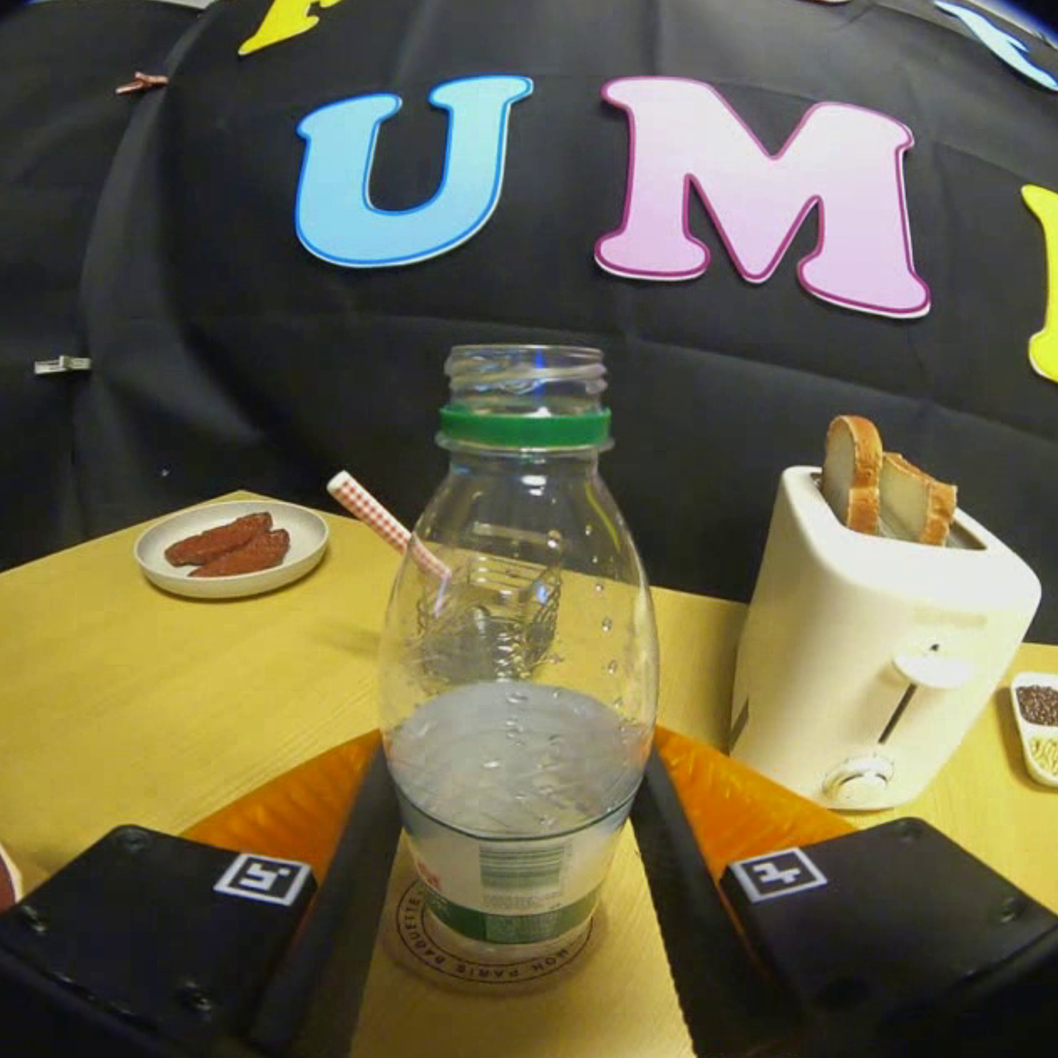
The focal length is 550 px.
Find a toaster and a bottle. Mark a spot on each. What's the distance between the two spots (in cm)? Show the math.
Toaster: pixel (888, 618), depth ≈ 18.3 cm
Bottle: pixel (516, 638), depth ≈ 9.6 cm
Difference across the image ≈ 15.0 cm
Depth difference = 18.3 - 9.6 = 8.7 cm
Straight-line distance = sqrt(difference across the image^2 + depth difference^2) = sqrt(15.0^2 + 8.7^2) = 17.3 cm
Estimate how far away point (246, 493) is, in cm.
70.5
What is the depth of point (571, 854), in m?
0.10
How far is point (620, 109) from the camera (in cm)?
41.8
